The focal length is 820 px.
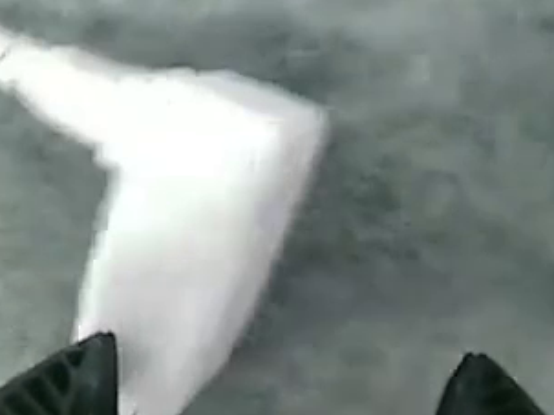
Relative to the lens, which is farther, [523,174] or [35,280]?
[35,280]

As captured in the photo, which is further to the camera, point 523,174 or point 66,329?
point 66,329

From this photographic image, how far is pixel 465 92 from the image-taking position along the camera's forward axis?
13.1 centimetres

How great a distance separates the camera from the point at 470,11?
0.129 m

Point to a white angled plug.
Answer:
(194, 203)

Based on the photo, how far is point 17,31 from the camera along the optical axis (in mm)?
144

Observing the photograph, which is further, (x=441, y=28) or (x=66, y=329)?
(x=66, y=329)

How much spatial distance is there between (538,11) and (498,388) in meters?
0.055

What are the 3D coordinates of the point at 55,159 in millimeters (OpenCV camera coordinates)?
(-40, -9, 146)

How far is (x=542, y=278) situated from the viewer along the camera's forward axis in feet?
0.437

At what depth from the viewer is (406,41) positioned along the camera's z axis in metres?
0.131

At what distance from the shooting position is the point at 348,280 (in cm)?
13.9

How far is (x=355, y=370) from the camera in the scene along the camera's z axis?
14.2 centimetres

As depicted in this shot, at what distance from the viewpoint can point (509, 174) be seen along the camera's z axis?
0.132m

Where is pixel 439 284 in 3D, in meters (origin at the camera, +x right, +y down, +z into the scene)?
(0.026, 0.012, 0.136)

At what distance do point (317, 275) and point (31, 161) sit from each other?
5.6cm

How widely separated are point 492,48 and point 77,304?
83mm
